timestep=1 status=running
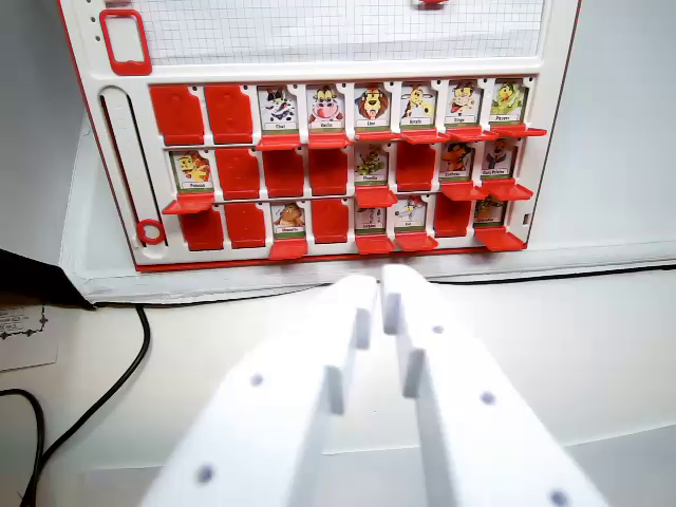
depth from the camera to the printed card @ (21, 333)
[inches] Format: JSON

{"estimate_in": 10.9}

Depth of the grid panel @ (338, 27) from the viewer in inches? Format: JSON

{"estimate_in": 9.0}

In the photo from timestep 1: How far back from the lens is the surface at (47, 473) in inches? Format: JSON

{"estimate_in": 9.5}

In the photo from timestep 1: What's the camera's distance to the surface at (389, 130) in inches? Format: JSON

{"estimate_in": 10.2}

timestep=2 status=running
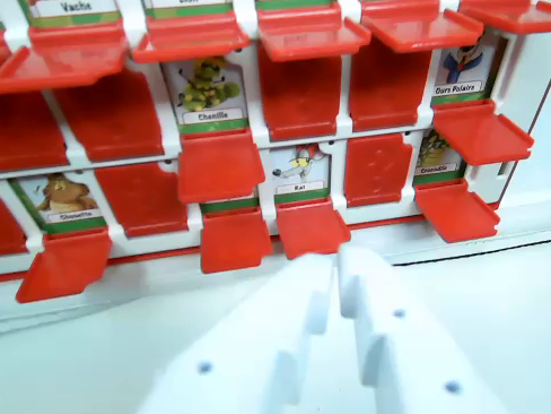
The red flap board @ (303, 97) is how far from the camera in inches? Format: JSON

{"estimate_in": 5.5}

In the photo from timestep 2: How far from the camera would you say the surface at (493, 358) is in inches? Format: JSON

{"estimate_in": 8.1}

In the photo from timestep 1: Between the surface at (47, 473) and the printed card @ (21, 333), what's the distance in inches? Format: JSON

{"estimate_in": 4.1}

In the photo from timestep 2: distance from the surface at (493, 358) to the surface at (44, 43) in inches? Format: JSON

{"estimate_in": 9.5}

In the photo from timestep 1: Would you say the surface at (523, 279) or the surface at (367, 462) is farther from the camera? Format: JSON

{"estimate": "surface at (523, 279)"}

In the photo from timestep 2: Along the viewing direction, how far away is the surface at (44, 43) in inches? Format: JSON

{"estimate_in": 4.5}

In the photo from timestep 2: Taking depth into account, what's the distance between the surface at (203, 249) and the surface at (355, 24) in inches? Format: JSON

{"estimate_in": 3.8}

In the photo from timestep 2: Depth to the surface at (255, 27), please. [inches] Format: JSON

{"estimate_in": 4.7}

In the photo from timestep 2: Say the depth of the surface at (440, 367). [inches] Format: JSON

{"estimate_in": 2.4}

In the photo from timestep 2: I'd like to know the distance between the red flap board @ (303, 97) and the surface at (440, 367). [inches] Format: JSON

{"estimate_in": 4.0}

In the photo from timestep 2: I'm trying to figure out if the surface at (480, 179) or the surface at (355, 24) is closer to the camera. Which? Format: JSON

{"estimate": "surface at (355, 24)"}

